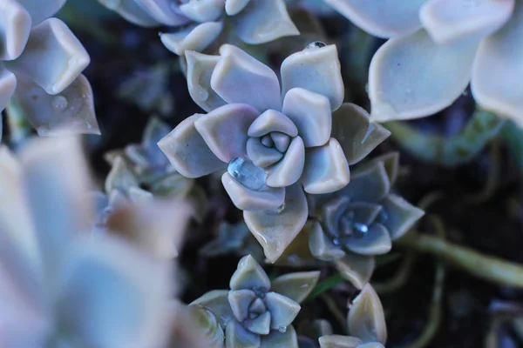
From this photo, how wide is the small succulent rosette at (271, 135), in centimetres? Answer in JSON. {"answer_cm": 4.8}
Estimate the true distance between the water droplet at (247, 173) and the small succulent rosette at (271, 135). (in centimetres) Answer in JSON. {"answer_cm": 1.2}
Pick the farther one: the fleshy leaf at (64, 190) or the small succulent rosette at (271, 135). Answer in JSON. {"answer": "small succulent rosette"}
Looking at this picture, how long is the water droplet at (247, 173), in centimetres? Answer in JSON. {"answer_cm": 1.1}
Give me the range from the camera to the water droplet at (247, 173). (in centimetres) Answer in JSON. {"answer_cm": 23.0}
